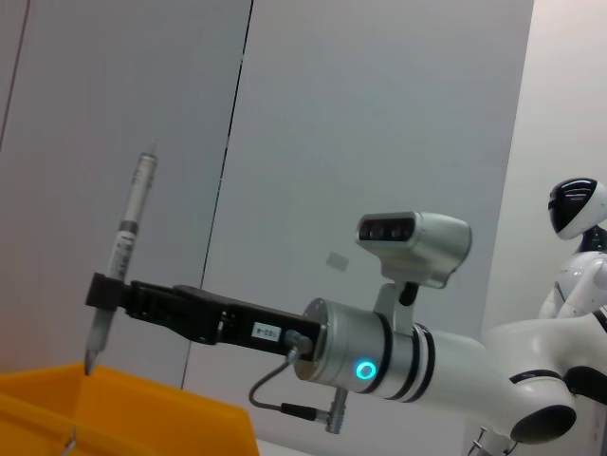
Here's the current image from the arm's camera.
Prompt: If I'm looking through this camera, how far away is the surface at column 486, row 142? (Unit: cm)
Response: 77.7 centimeters

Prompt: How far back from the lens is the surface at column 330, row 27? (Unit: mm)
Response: 840 millimeters

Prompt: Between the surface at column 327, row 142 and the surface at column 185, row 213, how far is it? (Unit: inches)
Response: 8.9 inches

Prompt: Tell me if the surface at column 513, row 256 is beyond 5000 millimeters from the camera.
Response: no

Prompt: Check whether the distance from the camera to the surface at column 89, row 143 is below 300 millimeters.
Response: no

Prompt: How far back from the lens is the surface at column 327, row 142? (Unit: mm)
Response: 832 millimeters

